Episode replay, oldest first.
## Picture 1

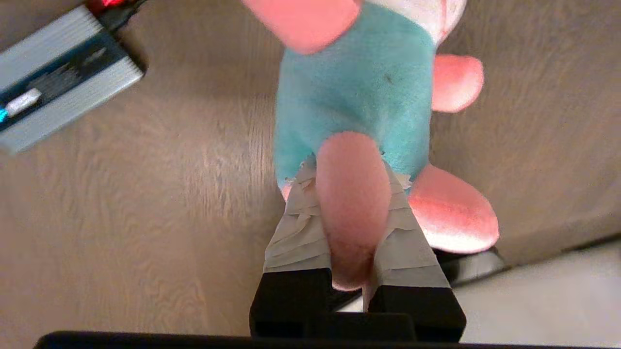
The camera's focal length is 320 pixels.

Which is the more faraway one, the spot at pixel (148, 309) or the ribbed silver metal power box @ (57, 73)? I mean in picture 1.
spot at pixel (148, 309)
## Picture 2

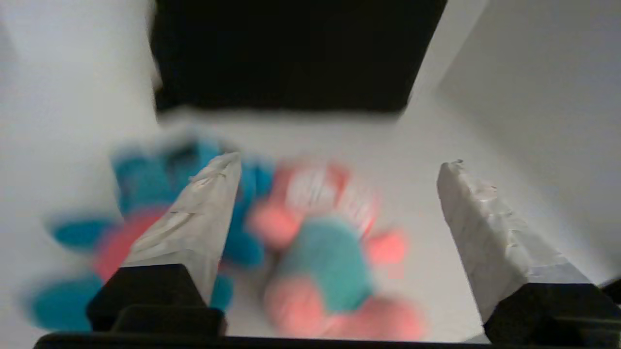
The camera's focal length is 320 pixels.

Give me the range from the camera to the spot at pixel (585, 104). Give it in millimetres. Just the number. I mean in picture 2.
509
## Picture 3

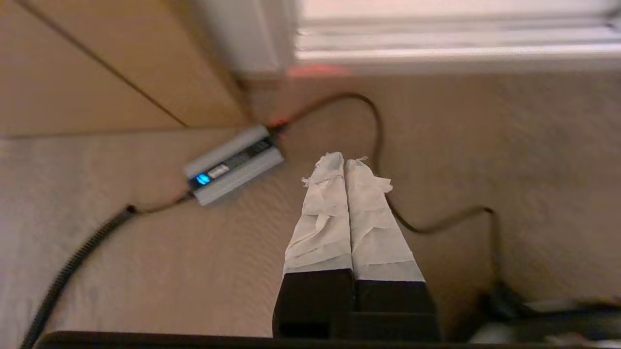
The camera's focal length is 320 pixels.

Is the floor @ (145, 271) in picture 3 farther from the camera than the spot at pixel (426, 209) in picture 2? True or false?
true
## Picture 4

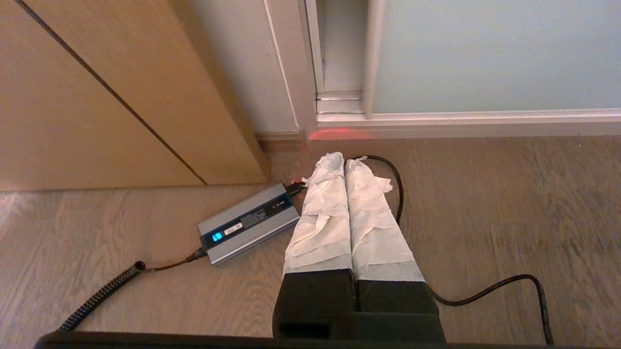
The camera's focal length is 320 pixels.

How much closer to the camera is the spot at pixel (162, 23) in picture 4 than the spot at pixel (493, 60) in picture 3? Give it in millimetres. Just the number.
390
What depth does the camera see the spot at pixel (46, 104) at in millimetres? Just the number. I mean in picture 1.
419
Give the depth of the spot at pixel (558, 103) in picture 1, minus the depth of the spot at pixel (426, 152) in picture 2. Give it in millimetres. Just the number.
307
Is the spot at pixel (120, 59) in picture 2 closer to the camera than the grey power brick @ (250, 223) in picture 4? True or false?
true
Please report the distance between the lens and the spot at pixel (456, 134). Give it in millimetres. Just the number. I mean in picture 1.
789
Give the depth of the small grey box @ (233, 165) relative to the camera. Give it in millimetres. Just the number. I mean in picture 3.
745
